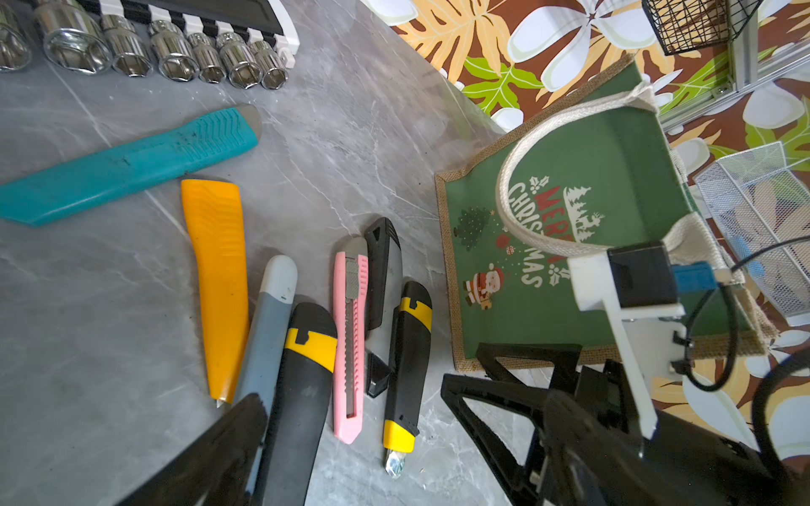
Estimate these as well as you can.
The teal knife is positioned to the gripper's left.
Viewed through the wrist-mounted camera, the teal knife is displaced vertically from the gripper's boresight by 5.1 centimetres up.
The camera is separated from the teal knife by 17.2 centimetres.
